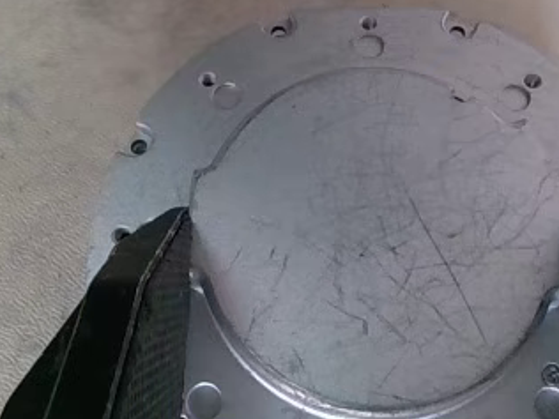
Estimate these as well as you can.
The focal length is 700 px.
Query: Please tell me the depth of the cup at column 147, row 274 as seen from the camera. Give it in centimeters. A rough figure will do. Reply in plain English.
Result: I don't see the cup anywhere in the frame.
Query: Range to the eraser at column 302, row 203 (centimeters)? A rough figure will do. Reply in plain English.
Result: I can't answer that: there isn't an eraser in the photo.
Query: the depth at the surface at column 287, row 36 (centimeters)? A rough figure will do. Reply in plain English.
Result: That's 12 cm.
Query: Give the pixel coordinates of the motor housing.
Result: column 359, row 237
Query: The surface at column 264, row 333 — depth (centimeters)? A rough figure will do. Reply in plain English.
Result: Maybe 10 cm.
